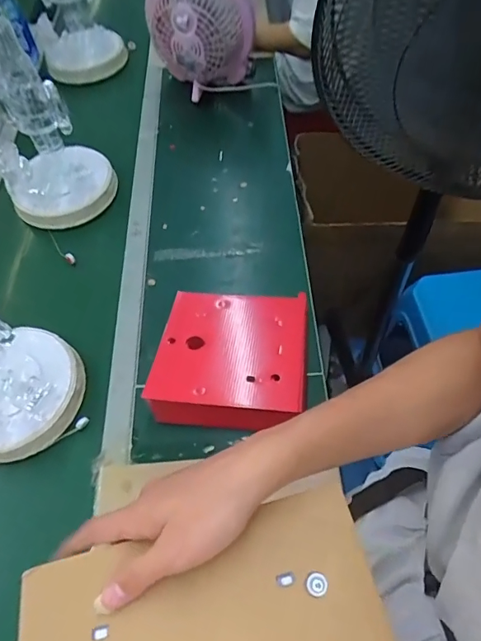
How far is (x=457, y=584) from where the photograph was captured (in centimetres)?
27.4

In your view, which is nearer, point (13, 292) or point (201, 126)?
point (13, 292)

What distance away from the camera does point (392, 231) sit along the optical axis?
45.29 inches

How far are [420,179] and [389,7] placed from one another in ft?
0.850

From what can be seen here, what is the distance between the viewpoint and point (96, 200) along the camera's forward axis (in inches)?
39.50

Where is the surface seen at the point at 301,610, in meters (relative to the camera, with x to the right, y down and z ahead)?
(0.040, 0.189, 0.304)

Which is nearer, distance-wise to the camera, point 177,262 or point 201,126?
point 177,262

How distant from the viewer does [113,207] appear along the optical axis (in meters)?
1.030

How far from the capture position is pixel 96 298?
0.908 m

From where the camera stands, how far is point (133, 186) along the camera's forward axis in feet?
3.422

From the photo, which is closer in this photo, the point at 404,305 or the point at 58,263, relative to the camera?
the point at 58,263

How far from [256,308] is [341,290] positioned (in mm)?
533

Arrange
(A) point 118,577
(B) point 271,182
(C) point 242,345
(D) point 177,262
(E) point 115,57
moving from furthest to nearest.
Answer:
(E) point 115,57 > (B) point 271,182 > (D) point 177,262 > (C) point 242,345 > (A) point 118,577

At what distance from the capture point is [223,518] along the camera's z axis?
282 millimetres

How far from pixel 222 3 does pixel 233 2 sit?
0.027m

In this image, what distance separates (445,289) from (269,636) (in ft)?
3.369

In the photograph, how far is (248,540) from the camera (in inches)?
12.69

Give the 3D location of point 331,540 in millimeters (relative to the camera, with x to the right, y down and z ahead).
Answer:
(63, 152, 322)

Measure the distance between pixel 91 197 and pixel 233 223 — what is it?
0.311 m

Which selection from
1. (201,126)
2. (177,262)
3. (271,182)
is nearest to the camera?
(177,262)

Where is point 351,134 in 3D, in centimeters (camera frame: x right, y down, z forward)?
(13.4, -22.6, 56.3)

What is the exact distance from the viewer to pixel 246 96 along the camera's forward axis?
3.987 ft

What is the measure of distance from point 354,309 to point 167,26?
845mm
